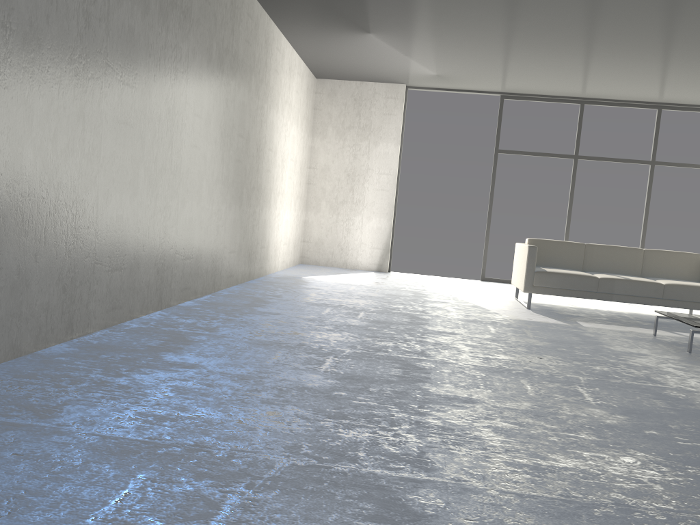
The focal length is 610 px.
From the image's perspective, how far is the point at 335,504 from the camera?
1507 mm

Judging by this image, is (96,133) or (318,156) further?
(318,156)

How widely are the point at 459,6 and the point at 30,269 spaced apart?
3.92 m

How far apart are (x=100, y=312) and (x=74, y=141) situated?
2.95ft

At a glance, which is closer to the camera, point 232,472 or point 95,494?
point 95,494

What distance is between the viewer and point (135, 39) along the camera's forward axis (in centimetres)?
324

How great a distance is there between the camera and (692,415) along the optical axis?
2.59m

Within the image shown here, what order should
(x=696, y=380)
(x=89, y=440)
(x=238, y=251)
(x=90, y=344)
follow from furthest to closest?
(x=238, y=251) > (x=696, y=380) > (x=90, y=344) > (x=89, y=440)

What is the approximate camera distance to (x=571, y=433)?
7.24ft

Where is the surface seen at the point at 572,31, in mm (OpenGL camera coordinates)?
(1951, 2029, -5317)

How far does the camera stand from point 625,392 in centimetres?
287

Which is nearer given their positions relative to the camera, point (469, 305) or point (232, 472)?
point (232, 472)

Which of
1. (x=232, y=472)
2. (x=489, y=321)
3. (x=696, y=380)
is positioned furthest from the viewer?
(x=489, y=321)

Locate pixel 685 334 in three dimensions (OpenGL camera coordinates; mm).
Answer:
(2731, -587, -4937)

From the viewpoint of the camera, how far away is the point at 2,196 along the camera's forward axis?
7.71 feet

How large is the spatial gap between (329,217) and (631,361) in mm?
5130

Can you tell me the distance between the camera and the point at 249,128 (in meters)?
5.41

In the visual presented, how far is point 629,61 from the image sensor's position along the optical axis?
6.05 metres

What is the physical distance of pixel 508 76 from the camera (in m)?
7.10

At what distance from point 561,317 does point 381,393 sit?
3273 mm

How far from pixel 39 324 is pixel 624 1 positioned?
178 inches

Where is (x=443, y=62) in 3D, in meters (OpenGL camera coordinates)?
(1.04, 2.22, -6.74)

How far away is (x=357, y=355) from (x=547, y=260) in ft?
11.9
